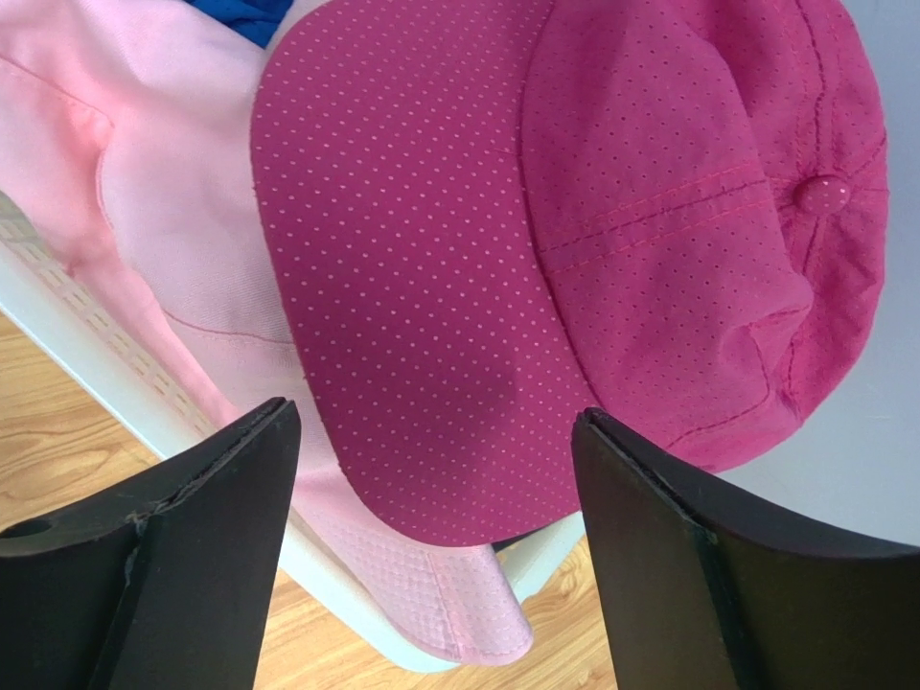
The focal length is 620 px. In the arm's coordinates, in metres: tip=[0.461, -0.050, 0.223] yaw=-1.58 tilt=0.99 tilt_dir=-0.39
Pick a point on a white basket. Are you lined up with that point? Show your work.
White basket: pixel (19, 273)
Where the gripper would land if lowered vertically: (408, 408)
Gap right in the image ≈ -0.093 m
Gap up in the image ≈ 0.040 m
Image right, in the arm's axes = (cos(yaw), sin(yaw)) = (cos(-1.58), sin(-1.58)) = (-0.009, -1.000)
Image up, in the arm's axes = (-sin(yaw), cos(yaw)) = (1.000, -0.009)
Move = gap right × image right + gap up × image up = -0.093 × (-0.009, -1.000) + 0.040 × (1.000, -0.009) = (0.041, 0.093) m
Goal = tip + move = (0.461, -0.050) + (0.041, 0.093) = (0.502, 0.043) m
Length of the move = √(0.041² + 0.093²) = 0.102 m
Lined up (within 0.02 m)? 0.102 ≥ 0.02, so no
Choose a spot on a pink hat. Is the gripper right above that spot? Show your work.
Pink hat: pixel (164, 187)
Where the gripper would land if lowered vertically: (408, 408)
Gap right in the image ≈ -0.056 m
Gap up in the image ≈ 0.061 m
Image right, in the arm's axes = (cos(yaw), sin(yaw)) = (cos(-1.58), sin(-1.58)) = (-0.009, -1.000)
Image up, in the arm's axes = (-sin(yaw), cos(yaw)) = (1.000, -0.009)
Move = gap right × image right + gap up × image up = -0.056 × (-0.009, -1.000) + 0.061 × (1.000, -0.009) = (0.062, 0.055) m
Goal = tip + move = (0.461, -0.050) + (0.062, 0.055) = (0.523, 0.005) m
Length of the move = √(0.062² + 0.055²) = 0.083 m
Lined up (within 0.02 m)? 0.083 ≥ 0.02, so no
